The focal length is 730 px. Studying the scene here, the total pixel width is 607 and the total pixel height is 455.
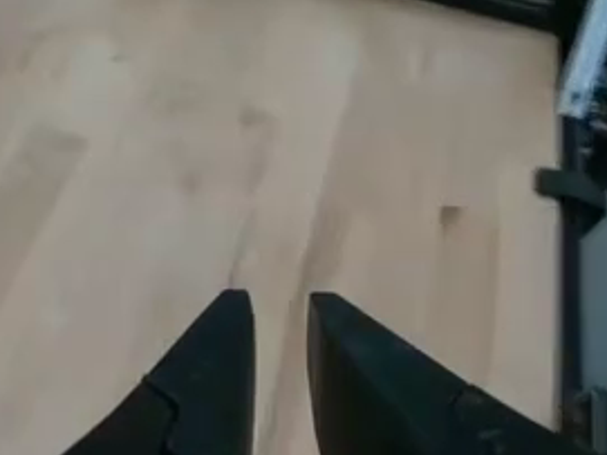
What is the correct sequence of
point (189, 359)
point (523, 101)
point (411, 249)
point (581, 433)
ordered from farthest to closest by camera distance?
point (523, 101) > point (411, 249) > point (581, 433) > point (189, 359)

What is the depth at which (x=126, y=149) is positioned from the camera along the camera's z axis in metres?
0.564

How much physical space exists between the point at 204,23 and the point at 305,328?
1.043ft

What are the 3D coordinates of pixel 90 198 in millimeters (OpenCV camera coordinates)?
(-161, -22, 531)

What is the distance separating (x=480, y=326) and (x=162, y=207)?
245 mm

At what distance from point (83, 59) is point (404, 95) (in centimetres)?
28.4

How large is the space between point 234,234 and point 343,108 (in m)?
0.167

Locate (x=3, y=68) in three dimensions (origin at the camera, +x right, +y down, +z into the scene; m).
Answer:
(-0.256, -0.136, 0.588)

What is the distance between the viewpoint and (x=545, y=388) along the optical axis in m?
0.512

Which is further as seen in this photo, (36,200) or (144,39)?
(144,39)

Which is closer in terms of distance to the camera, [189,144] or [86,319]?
[86,319]

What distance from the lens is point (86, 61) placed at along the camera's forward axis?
0.609 metres

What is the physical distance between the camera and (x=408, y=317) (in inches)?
20.67

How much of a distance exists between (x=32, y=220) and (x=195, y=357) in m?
0.466

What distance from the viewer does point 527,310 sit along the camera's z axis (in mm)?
548

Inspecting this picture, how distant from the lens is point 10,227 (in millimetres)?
504

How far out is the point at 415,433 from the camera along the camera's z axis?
6.8 centimetres

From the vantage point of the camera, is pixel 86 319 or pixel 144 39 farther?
pixel 144 39

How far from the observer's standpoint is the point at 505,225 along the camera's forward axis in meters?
0.589

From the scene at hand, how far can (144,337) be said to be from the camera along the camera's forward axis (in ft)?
1.563

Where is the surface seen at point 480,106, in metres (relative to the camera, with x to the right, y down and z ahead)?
(0.155, -0.108, 0.664)

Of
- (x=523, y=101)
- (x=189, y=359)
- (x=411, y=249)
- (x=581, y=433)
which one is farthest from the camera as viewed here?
(x=523, y=101)

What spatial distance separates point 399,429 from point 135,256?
1.500ft
